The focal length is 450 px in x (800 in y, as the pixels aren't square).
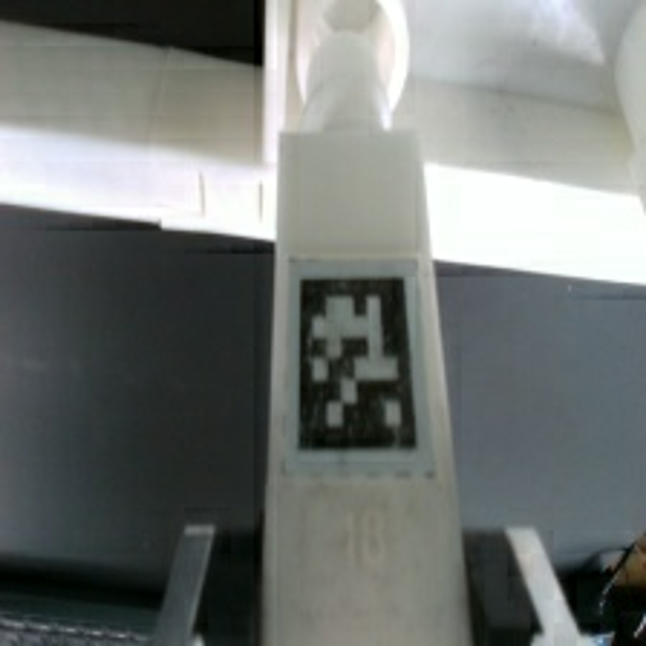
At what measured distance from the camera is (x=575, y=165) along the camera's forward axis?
164mm

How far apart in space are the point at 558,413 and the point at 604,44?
158mm

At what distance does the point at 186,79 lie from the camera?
16.0 centimetres

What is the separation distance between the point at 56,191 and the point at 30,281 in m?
0.089

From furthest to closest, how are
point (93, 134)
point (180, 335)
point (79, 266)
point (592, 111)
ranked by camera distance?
point (180, 335), point (79, 266), point (592, 111), point (93, 134)

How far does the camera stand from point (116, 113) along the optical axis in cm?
15.0

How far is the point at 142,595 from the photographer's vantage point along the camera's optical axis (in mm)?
421

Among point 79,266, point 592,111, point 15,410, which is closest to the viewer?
point 592,111

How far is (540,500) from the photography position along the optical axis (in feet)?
1.122

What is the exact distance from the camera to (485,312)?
237mm

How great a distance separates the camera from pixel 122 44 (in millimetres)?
161

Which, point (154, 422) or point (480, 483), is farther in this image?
point (480, 483)

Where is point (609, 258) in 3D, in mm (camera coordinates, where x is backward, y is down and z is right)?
(-177, -13, 109)

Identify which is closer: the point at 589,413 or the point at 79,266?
the point at 79,266

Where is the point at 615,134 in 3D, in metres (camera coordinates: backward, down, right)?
(-0.173, -0.039, 0.109)

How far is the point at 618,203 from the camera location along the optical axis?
16.4cm

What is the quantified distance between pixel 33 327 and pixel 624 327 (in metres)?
0.312

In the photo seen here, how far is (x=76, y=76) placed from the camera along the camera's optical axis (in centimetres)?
15.3

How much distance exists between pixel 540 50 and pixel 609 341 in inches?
5.20

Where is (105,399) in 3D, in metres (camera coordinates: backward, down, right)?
(-0.269, 0.027, -0.131)

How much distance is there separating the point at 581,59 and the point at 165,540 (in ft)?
1.100
